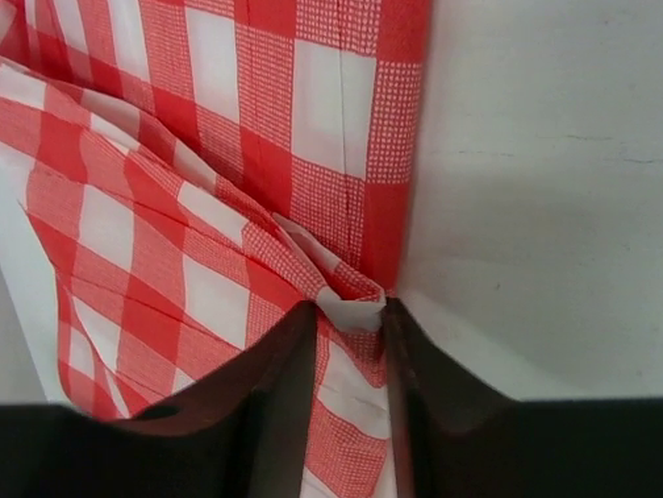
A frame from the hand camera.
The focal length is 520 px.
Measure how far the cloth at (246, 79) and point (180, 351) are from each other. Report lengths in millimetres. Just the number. 111
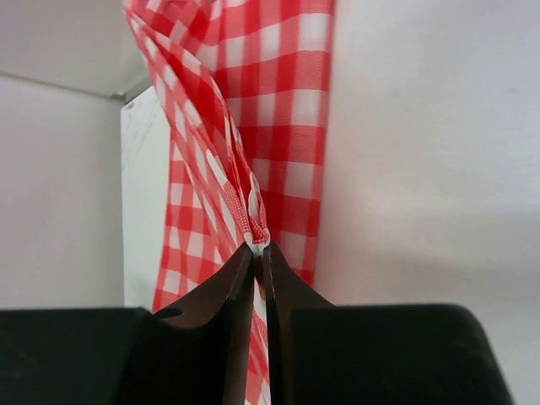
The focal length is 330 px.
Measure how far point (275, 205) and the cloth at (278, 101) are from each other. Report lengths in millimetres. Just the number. 91
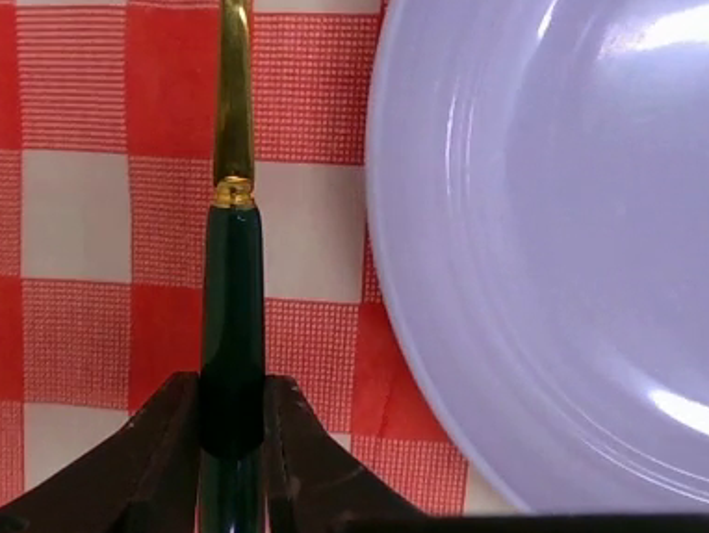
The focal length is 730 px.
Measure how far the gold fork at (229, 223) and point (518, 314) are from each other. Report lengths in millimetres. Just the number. 69
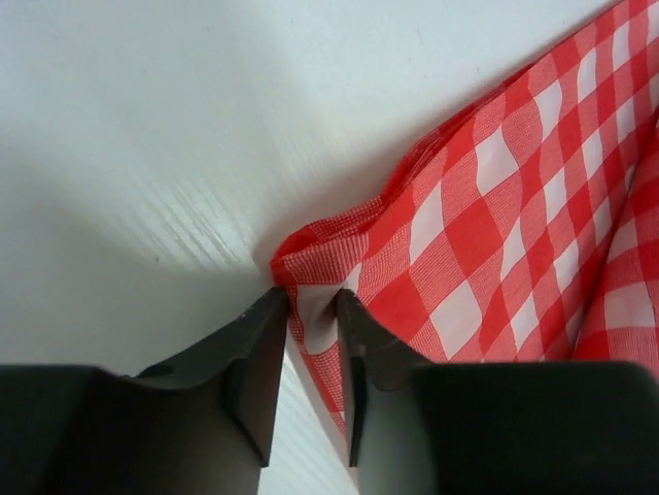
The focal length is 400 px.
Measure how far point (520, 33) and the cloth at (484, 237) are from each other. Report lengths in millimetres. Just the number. 125
